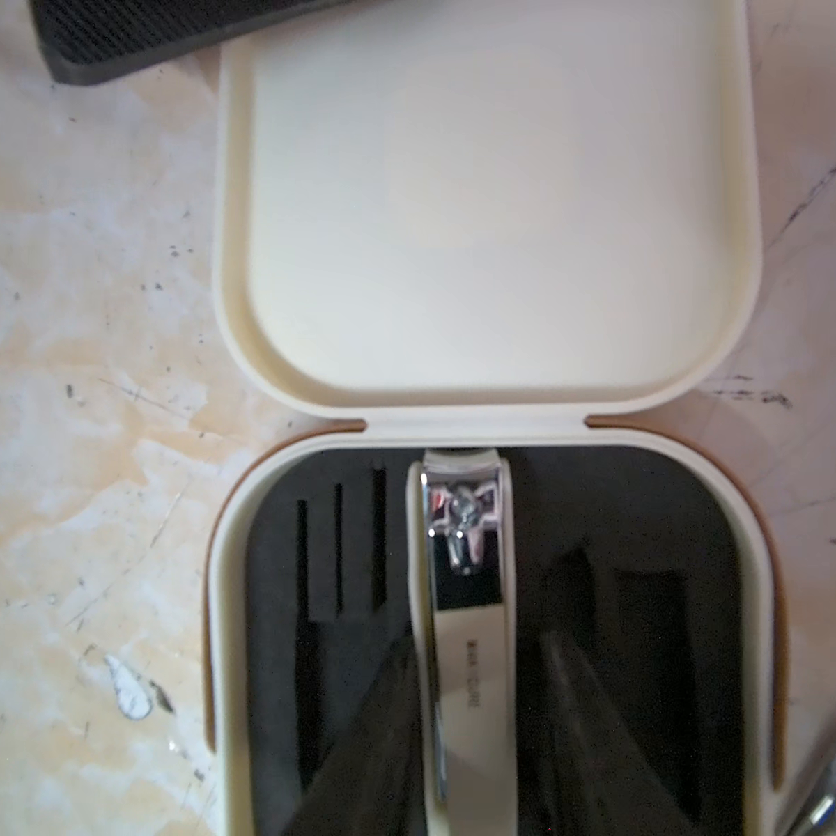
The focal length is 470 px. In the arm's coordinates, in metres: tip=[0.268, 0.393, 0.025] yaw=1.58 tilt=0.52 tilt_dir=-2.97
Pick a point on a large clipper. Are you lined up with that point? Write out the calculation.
Large clipper: at (467, 689)
Going straight down, the gripper lands at: (476, 680)
Gap right in the image ≈ -0.001 m
Gap up in the image ≈ 0.000 m
Image right, in the arm's axes = (cos(yaw), sin(yaw)) = (cos(1.58), sin(1.58)) = (-0.009, 1.000)
Image up, in the arm's axes = (-sin(yaw), cos(yaw)) = (-1.000, -0.009)
Move = gap right * image right + gap up * image up = -0.001 * (-0.009, 1.000) + 0.000 * (-1.000, -0.009) = (0.000, -0.001) m
Goal = tip + move = (0.268, 0.393) + (0.000, -0.001) = (0.268, 0.392) m
Distance to move = sqrt(0.000^2 + (-0.001)^2) = 0.001 m
Lined up (within 0.02 m)? 0.001 < 0.02, so yes
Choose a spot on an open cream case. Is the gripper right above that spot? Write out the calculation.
Open cream case: at (232, 580)
Going straight down, the gripper lands at: (476, 680)
Gap right in the image ≈ -0.055 m
Gap up in the image ≈ 0.016 m
Image right, in the arm's axes = (cos(yaw), sin(yaw)) = (cos(1.58), sin(1.58)) = (-0.009, 1.000)
Image up, in the arm's axes = (-sin(yaw), cos(yaw)) = (-1.000, -0.009)
Move = gap right * image right + gap up * image up = -0.055 * (-0.009, 1.000) + 0.016 * (-1.000, -0.009) = (-0.016, -0.055) m
Goal = tip + move = (0.268, 0.393) + (-0.016, -0.055) = (0.252, 0.338) m
Distance to move = sqrt((-0.016)^2 + (-0.055)^2) = 0.057 m
Lined up (within 0.02 m)? 0.057 >= 0.02, so no
